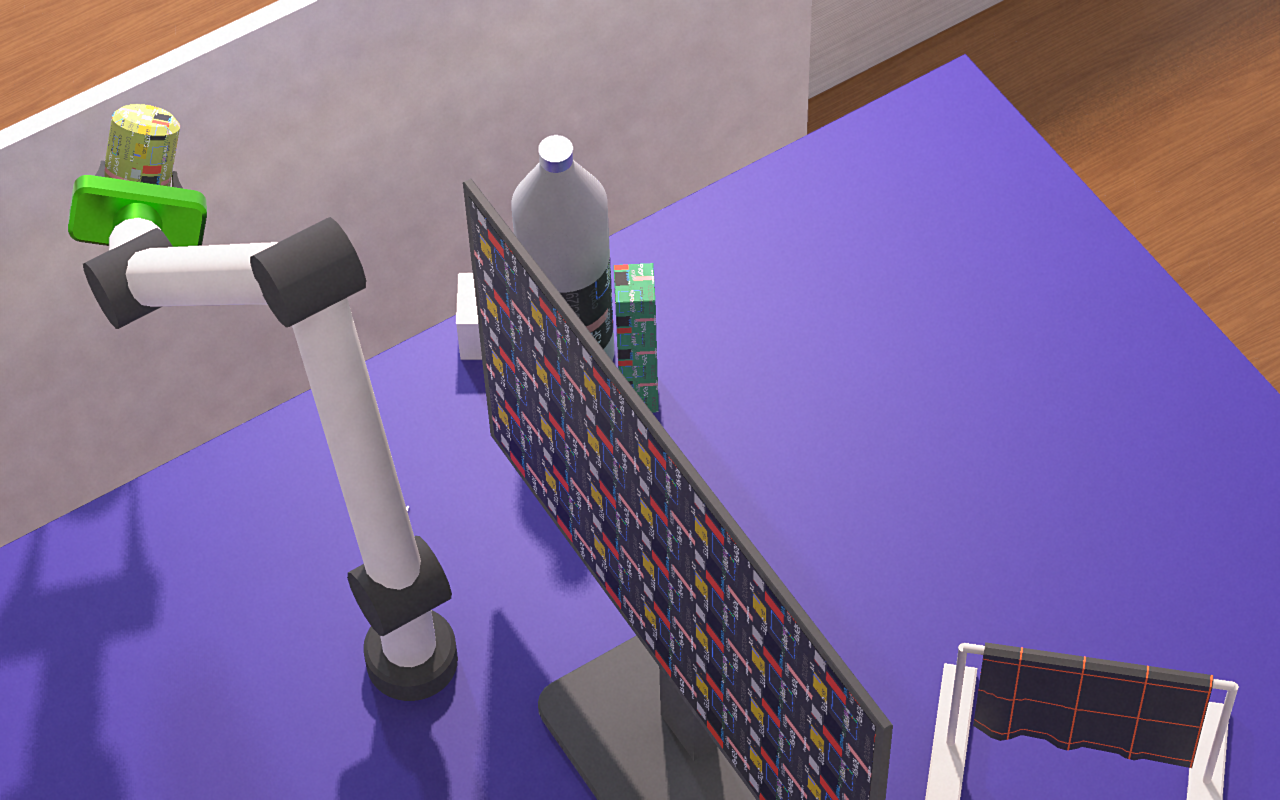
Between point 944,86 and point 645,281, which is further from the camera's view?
point 944,86

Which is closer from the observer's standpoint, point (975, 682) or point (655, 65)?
point (975, 682)

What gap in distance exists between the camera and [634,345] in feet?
9.220

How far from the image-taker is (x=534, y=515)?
2.840m

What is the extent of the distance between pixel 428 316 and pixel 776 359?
672 millimetres

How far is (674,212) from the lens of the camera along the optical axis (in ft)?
9.979

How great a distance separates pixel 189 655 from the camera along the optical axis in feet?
9.060

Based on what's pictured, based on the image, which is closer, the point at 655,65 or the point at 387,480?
the point at 387,480

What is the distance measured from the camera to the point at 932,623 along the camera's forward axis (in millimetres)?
2764

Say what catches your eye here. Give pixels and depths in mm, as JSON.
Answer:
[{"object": "monitor", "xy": [659, 577], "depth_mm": 2464}]

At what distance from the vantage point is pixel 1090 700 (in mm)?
2558

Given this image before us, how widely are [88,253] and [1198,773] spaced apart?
1.228 meters

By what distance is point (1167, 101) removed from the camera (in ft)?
13.862

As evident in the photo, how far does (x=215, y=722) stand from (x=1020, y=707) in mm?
723

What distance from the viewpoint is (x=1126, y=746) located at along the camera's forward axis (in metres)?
2.602

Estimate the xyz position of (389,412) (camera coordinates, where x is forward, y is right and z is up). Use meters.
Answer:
(2.910, -0.242, -0.012)

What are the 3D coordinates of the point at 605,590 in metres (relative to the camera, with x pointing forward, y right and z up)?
(2.634, -0.030, -0.166)

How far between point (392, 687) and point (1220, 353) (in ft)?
2.858
